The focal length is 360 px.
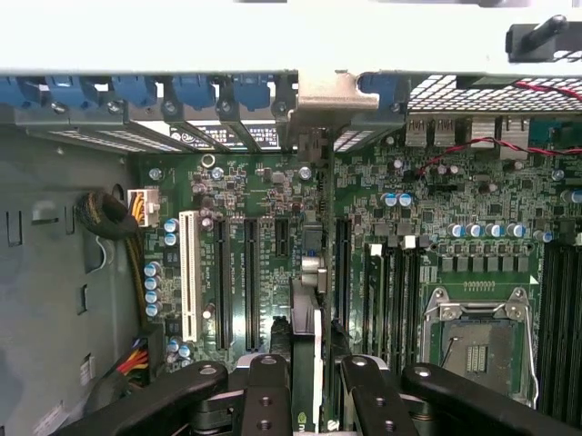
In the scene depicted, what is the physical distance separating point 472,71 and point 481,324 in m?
0.21

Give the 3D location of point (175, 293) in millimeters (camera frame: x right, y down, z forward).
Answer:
(-79, 49, 245)

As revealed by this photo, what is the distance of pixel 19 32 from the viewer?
8.6 centimetres

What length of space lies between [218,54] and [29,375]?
152mm

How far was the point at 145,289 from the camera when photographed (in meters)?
0.24

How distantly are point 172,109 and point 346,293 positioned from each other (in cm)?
16.6

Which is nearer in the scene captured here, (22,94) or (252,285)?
(22,94)

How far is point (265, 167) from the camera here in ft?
0.78

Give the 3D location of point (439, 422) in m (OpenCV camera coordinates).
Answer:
(0.039, 0.053, 0.094)

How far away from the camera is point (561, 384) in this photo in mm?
250

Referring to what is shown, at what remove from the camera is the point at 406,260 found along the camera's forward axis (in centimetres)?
24.1

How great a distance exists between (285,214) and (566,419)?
0.25 meters

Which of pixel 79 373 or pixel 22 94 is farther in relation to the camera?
pixel 79 373

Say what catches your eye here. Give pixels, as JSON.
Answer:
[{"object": "gpu", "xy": [306, 313]}]

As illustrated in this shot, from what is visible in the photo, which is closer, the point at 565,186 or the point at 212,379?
the point at 212,379

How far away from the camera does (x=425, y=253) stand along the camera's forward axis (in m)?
0.23

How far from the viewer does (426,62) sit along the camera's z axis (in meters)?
0.09

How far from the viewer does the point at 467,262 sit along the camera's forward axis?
0.24 m
